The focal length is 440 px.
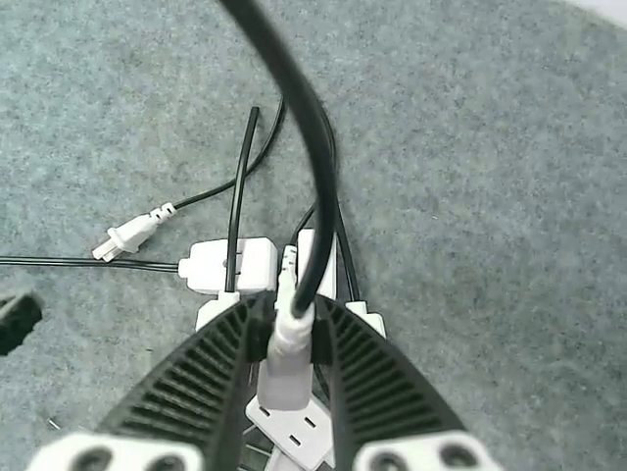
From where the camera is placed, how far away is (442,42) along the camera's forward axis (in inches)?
11.48

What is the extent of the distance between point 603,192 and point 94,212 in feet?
1.023

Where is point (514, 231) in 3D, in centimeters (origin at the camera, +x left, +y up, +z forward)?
(-11.4, 0.3, 26.3)

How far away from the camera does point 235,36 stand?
0.301 metres

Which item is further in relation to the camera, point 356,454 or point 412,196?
point 412,196

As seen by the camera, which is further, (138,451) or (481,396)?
(481,396)

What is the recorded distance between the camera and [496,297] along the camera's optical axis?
0.255 metres

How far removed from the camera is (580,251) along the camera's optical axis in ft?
0.845

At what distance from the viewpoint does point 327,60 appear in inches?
11.58

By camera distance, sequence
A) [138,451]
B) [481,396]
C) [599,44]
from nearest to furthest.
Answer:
[138,451]
[481,396]
[599,44]

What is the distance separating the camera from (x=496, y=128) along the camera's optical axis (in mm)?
277

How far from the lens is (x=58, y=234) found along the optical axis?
27.8cm

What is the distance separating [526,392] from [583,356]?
0.038 meters

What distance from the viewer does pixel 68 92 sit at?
0.976ft

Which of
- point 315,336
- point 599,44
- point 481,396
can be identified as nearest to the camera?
point 315,336

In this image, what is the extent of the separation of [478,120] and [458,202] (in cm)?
5.6

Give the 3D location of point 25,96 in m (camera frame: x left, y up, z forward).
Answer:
(0.200, 0.094, 0.299)

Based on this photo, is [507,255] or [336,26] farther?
[336,26]

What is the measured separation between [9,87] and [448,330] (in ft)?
1.078

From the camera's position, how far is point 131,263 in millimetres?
270

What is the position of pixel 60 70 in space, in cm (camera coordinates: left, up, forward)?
(17.9, 11.3, 30.1)

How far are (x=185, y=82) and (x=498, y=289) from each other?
0.237 m

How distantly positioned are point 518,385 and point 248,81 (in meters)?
0.246
